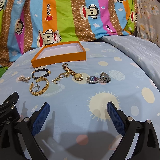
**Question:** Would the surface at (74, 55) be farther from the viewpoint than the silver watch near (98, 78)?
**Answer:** Yes

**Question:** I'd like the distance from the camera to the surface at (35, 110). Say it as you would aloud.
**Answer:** Five inches

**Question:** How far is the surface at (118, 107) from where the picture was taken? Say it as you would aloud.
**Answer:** Five inches

